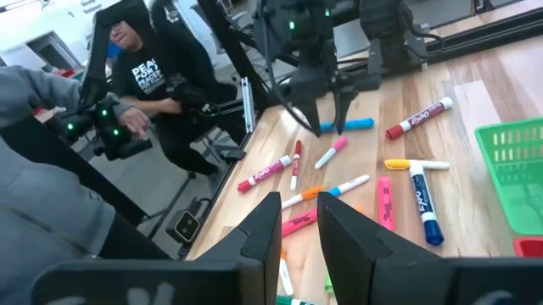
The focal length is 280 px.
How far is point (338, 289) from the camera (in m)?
0.083
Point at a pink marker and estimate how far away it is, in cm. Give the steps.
Location: (282, 163)
Edge pixels: (238, 190), (290, 158)
Apparent size = √((290 − 238)² + (190 − 158)²) = 61 px
True size ≈ 12.0 cm
Depth = focal length × true size ÷ apparent size = 280 × 12.0 ÷ 61 = 55.1 cm
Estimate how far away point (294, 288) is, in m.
0.350
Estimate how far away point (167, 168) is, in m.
2.761
